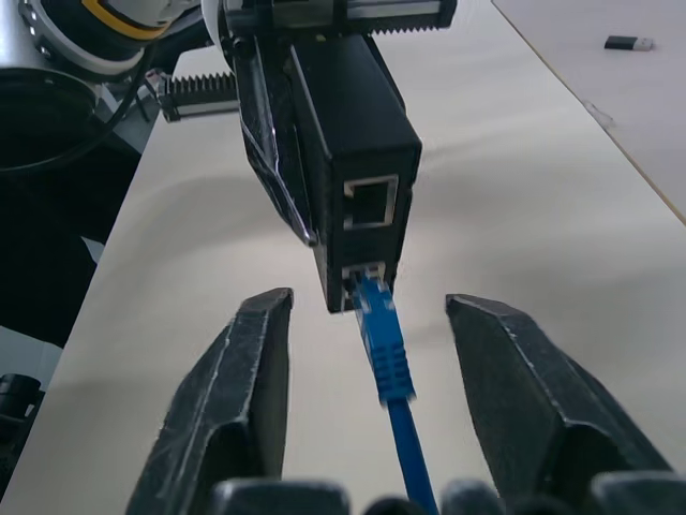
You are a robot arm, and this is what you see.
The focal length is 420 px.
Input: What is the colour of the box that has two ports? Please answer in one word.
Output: Black
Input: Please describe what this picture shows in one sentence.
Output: Two dark gripper fingers are open on either side of a cable plugged into a box with two ports, which is held by another gripper above a pale surface.
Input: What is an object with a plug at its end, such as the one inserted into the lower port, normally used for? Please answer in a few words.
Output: Connecting devices to a network
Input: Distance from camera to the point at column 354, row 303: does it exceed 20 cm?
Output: Nope
